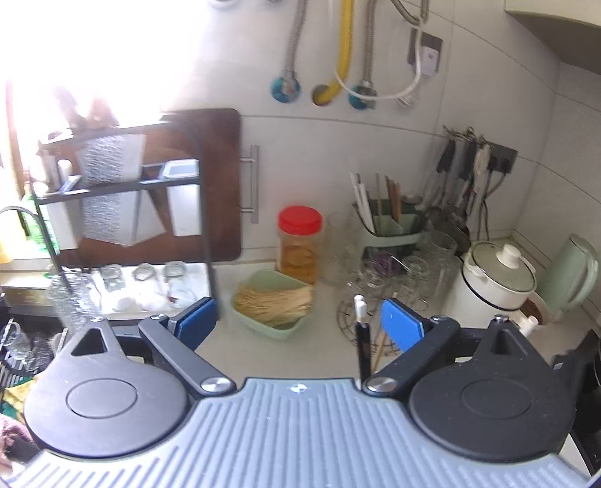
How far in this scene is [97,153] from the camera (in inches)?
12.12

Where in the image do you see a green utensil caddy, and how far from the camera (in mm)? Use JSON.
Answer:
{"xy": [390, 232], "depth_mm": 632}

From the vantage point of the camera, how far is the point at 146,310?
500 millimetres

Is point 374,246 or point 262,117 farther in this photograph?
point 374,246

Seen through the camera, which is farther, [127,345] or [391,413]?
[127,345]

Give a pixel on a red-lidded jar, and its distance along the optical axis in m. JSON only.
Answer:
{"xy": [300, 240], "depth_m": 0.568}

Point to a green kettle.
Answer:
[570, 273]

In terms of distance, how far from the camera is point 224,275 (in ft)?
2.121

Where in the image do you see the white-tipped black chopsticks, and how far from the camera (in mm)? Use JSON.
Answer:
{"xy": [361, 338], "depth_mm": 262}

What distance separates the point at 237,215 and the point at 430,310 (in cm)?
49.0

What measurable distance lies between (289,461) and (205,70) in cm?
54.1

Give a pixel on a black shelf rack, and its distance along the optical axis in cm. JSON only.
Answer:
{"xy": [131, 186], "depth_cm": 34.5}

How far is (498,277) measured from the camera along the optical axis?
430 millimetres

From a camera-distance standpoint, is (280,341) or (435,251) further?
(435,251)

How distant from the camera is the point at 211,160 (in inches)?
19.22

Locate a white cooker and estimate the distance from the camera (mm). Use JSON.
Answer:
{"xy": [496, 277], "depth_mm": 430}

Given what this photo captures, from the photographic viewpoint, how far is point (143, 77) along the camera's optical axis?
0.392m

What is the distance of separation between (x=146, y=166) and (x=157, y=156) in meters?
0.069

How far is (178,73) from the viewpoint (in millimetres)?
411

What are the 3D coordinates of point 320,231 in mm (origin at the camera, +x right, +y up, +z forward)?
(43, 12, 586)

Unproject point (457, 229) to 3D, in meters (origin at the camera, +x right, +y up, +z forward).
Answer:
(0.410, 0.020, 0.652)

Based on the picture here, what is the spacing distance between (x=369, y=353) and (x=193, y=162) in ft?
1.217

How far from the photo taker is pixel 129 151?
323mm
